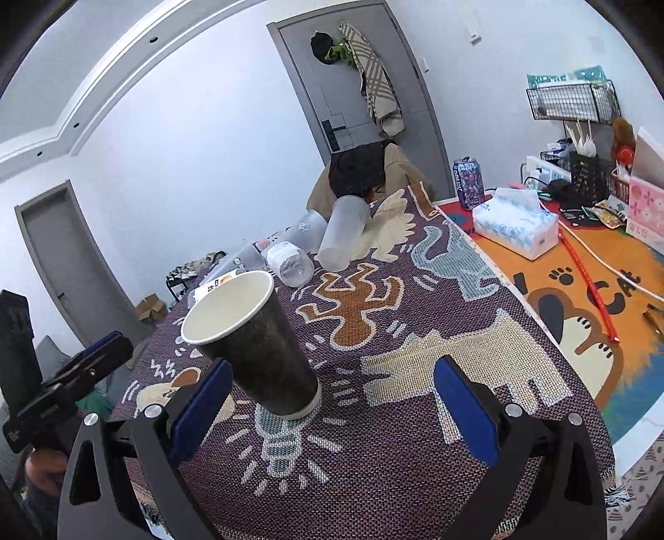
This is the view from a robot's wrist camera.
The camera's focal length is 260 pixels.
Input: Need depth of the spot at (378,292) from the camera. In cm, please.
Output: 36.7 cm.
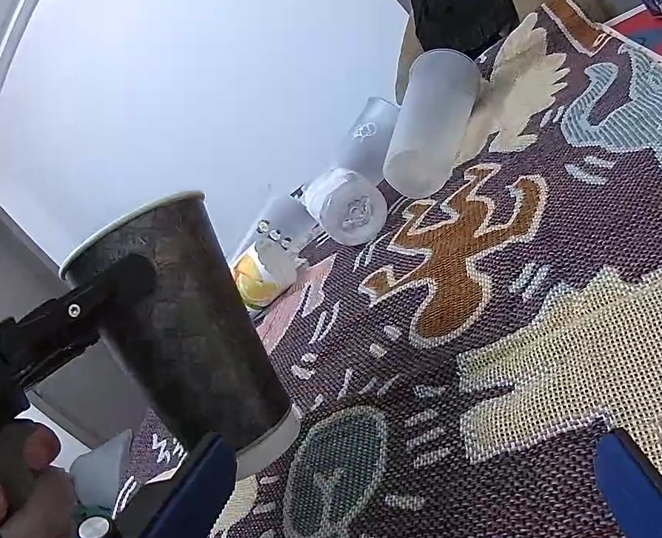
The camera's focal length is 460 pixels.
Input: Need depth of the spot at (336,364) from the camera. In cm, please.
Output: 31.5 cm.
